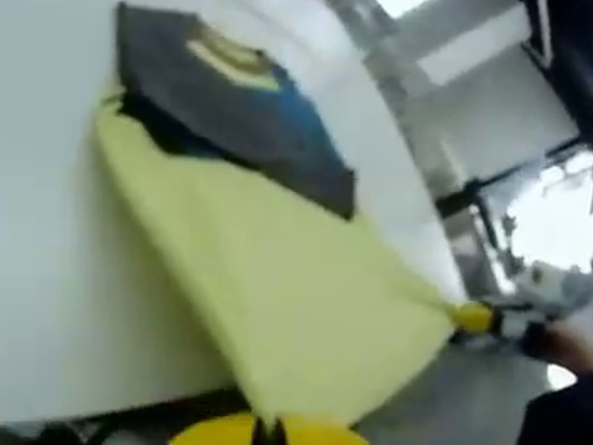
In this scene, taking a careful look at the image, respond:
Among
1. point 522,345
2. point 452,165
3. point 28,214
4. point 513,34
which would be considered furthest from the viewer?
point 513,34

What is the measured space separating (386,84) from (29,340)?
3899mm

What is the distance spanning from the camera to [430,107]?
4.877m

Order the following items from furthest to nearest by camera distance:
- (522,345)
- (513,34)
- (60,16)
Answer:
(513,34) → (522,345) → (60,16)

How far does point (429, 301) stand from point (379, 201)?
24.9 cm

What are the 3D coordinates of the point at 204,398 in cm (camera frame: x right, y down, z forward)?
(-5.5, 10.7, 19.8)

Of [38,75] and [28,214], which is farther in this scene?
[38,75]

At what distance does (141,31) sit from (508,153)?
200.97 inches

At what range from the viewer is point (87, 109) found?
213mm

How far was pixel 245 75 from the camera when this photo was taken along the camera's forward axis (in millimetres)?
373

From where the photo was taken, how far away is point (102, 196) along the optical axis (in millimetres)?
197

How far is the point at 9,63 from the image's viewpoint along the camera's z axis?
17.1 cm

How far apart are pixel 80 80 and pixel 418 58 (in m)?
4.532

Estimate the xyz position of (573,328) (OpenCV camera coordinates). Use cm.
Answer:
(37.0, 12.4, 35.7)

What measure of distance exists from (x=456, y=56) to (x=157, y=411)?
492.7 cm

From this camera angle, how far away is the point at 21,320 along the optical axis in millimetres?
130

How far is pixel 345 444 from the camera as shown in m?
0.083

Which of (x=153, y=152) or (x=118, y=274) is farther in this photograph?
(x=153, y=152)

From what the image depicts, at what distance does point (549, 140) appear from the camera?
3.981 meters

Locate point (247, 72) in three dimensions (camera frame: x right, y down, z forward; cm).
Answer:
(-5.2, -17.0, 38.0)

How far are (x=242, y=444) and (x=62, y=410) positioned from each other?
107mm

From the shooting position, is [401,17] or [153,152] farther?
[401,17]

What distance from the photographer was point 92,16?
0.255m
